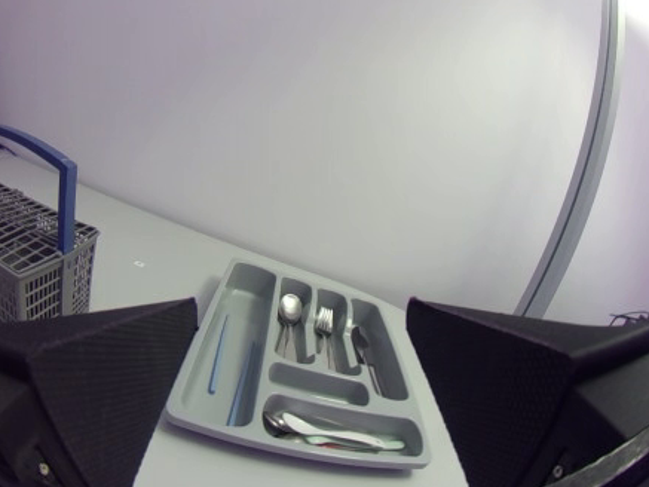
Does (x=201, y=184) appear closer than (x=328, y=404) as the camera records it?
No

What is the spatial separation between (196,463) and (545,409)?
0.305 m

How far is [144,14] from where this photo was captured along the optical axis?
0.628m

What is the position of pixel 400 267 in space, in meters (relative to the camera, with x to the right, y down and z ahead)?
(0.194, 0.064, 0.853)

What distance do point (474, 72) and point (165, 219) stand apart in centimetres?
87.4

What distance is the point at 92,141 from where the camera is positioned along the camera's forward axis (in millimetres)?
721

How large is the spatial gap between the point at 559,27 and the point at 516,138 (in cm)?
41.5

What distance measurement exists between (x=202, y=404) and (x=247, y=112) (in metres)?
0.634

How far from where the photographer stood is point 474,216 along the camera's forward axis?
0.820m

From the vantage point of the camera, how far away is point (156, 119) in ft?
2.357

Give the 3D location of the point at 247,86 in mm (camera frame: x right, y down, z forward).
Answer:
(-177, -363, 710)

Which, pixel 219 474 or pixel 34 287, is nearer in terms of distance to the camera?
pixel 34 287

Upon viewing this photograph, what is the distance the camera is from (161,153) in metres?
0.744

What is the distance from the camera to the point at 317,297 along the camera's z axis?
1.982ft

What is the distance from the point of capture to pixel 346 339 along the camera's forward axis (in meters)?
0.526

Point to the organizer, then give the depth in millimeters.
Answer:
(241,343), 454 millimeters

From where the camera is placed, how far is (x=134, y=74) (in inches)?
26.72
